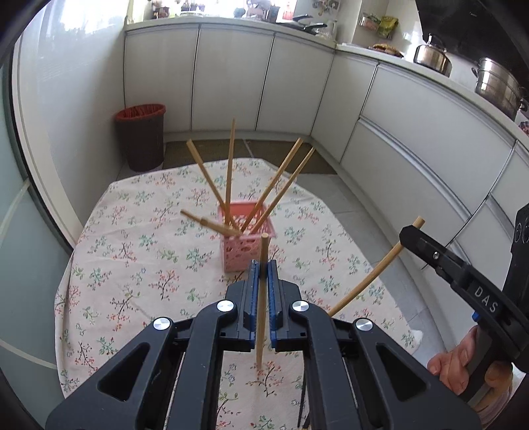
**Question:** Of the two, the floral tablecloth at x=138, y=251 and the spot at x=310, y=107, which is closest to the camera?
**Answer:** The floral tablecloth at x=138, y=251

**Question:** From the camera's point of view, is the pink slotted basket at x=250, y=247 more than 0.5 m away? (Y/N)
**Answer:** N

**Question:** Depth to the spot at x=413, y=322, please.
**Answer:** Around 0.557 m

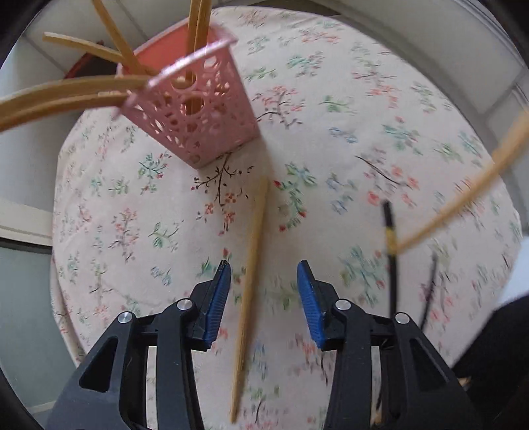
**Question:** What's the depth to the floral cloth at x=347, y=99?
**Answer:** Around 0.161 m

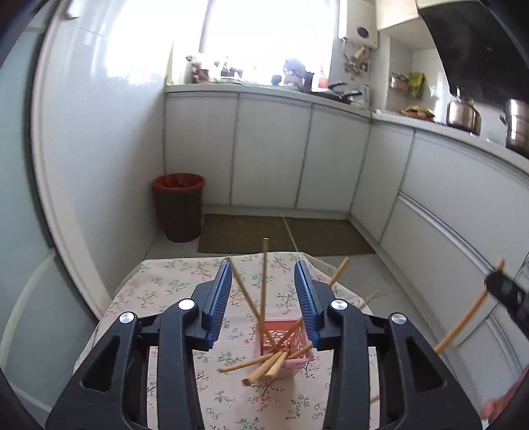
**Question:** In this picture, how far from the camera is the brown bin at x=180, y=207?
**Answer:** Around 0.876 m

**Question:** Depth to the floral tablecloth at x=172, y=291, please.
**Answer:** Around 0.402 m

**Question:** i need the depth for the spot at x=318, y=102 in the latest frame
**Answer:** Around 0.955 m

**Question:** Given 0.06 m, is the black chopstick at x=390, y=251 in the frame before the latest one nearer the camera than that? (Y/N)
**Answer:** N

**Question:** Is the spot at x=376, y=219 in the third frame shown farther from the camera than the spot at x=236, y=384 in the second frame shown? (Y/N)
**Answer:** Y

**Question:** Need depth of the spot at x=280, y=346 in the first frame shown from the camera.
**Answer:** Around 0.066 m

